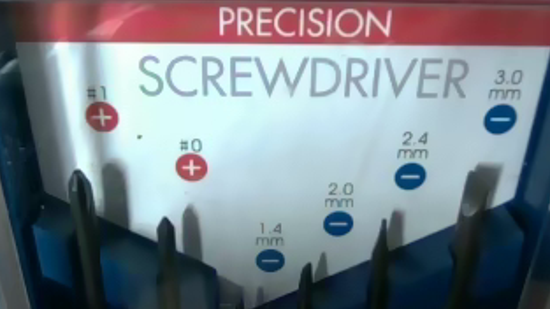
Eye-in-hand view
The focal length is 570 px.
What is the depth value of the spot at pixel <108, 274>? Approx. 7 cm
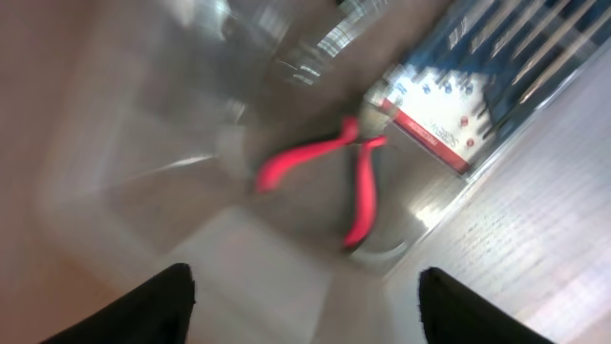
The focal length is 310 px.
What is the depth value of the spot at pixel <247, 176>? Approx. 22 cm
